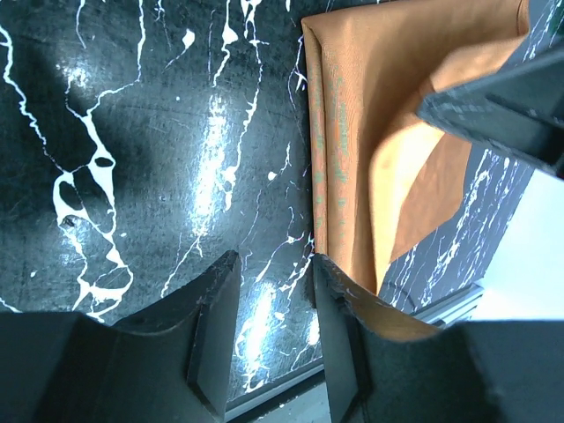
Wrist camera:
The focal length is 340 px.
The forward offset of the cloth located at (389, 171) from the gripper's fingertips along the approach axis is 111 millimeters.
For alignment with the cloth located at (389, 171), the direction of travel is right.
